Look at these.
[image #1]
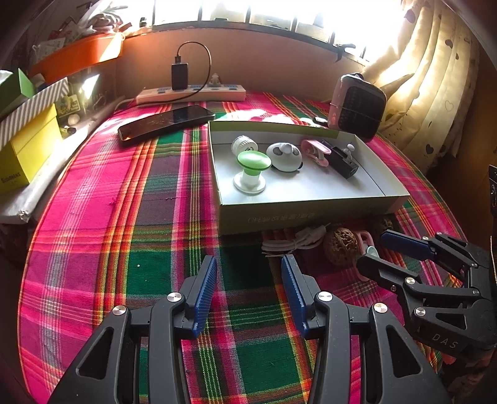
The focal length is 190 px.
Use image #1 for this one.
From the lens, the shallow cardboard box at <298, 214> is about 15.4 cm away.
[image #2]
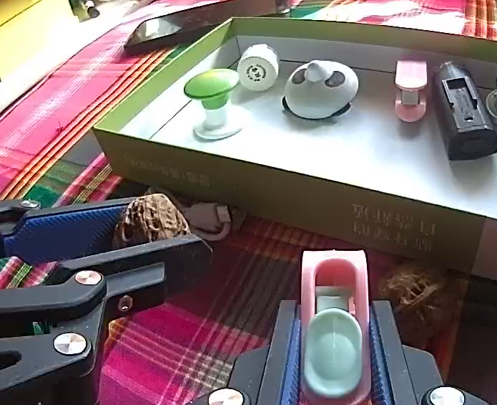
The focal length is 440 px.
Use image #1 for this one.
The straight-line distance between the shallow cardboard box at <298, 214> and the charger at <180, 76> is 40.3 cm.
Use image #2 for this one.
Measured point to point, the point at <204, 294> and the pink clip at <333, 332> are 9.3 cm apart.
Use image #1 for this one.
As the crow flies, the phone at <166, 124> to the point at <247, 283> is 25.5 cm.
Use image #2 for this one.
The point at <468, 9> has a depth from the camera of 34.0 cm.
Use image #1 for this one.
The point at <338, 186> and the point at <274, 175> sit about 8.4 cm from each other.
